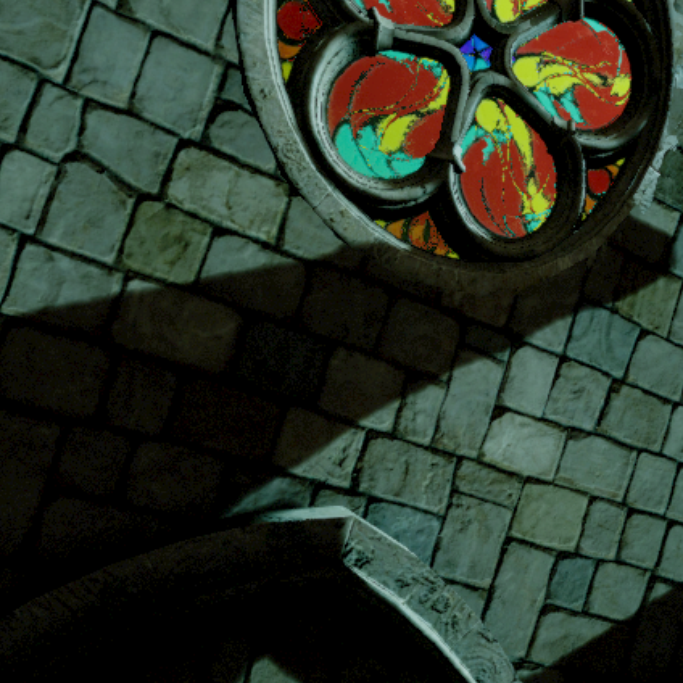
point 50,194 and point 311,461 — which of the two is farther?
point 311,461

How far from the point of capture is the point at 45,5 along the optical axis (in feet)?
7.85

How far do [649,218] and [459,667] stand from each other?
307 cm

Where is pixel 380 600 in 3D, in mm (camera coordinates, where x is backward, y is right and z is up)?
(-2745, 203, -1391)

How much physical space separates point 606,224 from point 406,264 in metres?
1.46

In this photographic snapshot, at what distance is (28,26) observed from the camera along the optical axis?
7.76ft

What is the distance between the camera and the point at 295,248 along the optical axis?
9.29 feet

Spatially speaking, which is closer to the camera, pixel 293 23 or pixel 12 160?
pixel 12 160

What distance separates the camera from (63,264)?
7.95ft

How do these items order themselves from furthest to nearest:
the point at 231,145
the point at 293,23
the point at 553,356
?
the point at 293,23 > the point at 553,356 > the point at 231,145

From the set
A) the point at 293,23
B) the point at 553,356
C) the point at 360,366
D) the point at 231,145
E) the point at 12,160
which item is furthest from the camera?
the point at 293,23

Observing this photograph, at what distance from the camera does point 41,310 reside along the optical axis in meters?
2.39

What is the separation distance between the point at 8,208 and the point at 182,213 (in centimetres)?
81

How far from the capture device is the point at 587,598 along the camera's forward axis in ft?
11.7

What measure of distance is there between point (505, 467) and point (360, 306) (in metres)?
1.39

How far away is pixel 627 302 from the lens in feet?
11.9

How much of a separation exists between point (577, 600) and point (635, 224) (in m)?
2.50

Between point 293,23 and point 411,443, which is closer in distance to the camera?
point 411,443

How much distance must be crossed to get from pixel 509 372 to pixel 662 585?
198 centimetres

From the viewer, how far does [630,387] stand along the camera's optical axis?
12.0 ft

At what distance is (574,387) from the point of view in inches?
138

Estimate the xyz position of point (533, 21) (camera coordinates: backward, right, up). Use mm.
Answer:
(-3442, 1173, 1978)

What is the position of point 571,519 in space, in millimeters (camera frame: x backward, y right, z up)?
(-3514, 1488, -1176)
